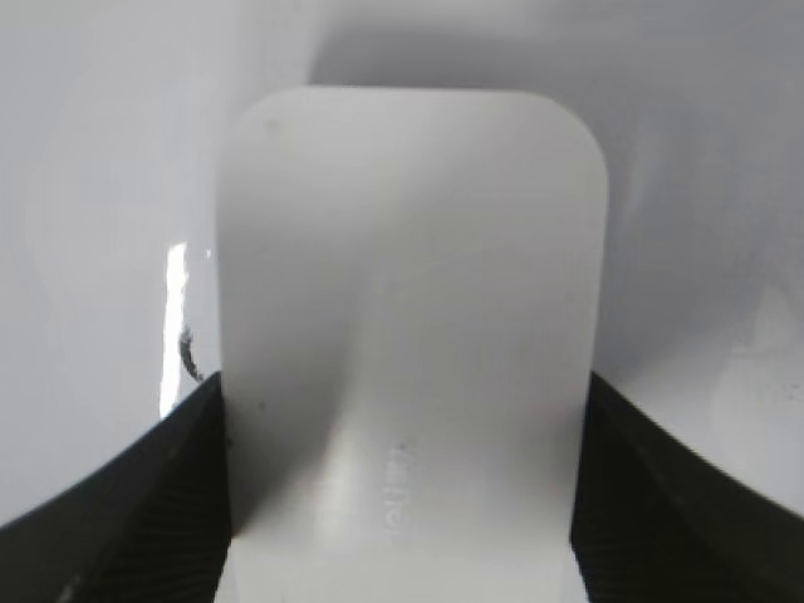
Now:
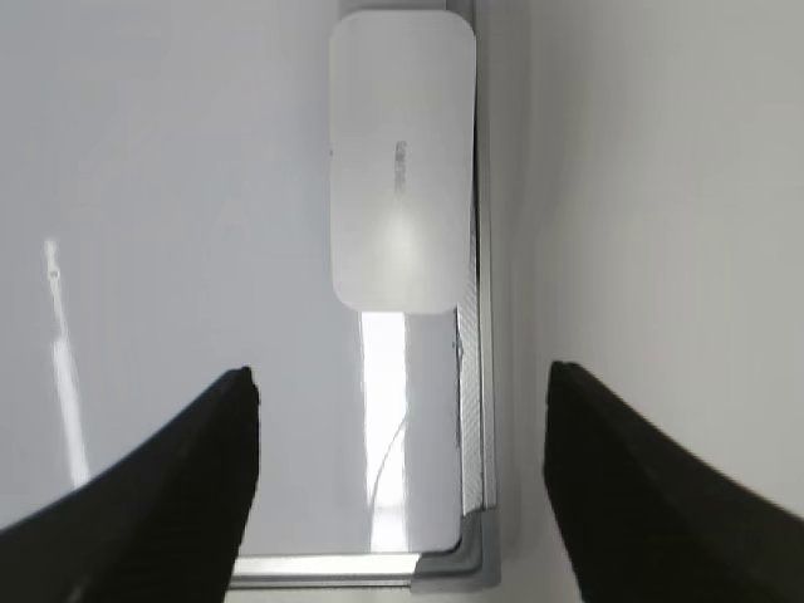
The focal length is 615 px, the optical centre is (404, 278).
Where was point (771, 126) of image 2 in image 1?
out of view
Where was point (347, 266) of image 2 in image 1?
out of view
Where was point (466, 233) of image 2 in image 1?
out of view
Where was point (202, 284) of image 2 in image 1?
out of view
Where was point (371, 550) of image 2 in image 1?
out of view
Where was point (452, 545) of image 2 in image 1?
out of view
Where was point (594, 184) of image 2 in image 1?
out of view
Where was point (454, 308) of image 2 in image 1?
out of view
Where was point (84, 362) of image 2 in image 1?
out of view
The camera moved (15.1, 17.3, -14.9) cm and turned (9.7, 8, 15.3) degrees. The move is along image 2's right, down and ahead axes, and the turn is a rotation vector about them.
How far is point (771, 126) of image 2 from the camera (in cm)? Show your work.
Match in image 1: out of view, so can't triangulate
Estimated depth: about 29.6 cm
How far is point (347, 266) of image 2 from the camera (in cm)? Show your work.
Match in image 1: out of view, so can't triangulate
Estimated depth: about 29.0 cm
